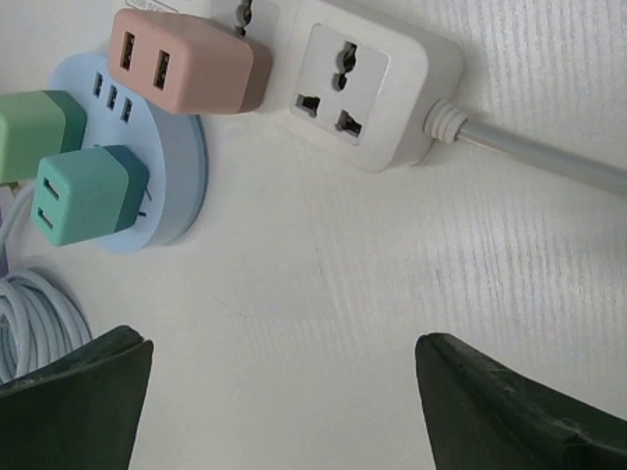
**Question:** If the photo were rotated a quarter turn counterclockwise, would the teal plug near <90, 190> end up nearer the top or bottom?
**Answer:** Bottom.

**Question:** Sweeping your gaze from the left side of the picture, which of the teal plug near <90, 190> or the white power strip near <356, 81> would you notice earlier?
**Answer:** The teal plug.

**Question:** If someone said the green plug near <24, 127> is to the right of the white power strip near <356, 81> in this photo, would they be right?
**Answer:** No.

